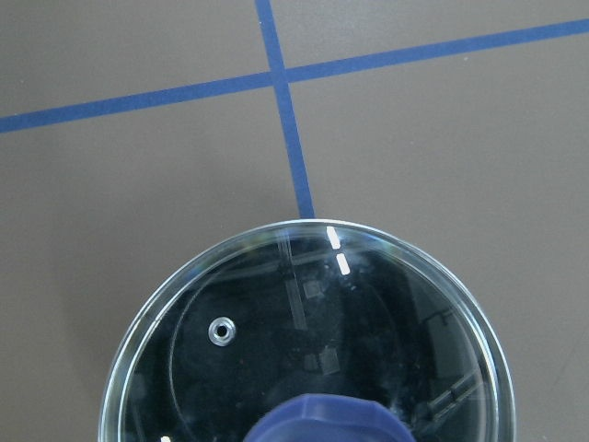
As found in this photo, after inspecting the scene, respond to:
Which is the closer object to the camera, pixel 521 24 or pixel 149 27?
pixel 149 27

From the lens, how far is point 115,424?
20.7 centimetres

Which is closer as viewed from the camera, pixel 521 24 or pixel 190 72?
pixel 190 72

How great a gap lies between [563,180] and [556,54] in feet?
0.300

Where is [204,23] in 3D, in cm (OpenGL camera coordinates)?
(-6.0, 13.4, -28.7)

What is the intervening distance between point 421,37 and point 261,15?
112 millimetres

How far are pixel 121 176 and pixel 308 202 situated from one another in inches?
4.86

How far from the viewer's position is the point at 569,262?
0.302 m

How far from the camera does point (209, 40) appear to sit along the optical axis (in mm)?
287

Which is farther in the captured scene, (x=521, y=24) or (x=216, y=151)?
(x=521, y=24)

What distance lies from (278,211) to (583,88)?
0.239 m

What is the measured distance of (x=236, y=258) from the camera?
0.220 m

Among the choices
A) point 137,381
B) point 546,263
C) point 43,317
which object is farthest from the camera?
point 546,263

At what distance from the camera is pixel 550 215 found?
30.2cm

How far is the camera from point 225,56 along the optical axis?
0.942 ft

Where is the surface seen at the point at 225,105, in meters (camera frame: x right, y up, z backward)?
(-0.046, 0.079, -0.286)

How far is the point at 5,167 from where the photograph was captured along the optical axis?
0.272 meters

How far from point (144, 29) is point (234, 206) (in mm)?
132

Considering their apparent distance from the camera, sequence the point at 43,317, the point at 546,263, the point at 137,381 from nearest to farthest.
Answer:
the point at 137,381, the point at 43,317, the point at 546,263

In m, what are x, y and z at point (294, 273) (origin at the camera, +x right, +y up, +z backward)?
(0.000, -0.027, -0.224)

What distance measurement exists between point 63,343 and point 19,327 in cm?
2.9

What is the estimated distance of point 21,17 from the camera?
277mm

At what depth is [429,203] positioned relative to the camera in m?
0.295
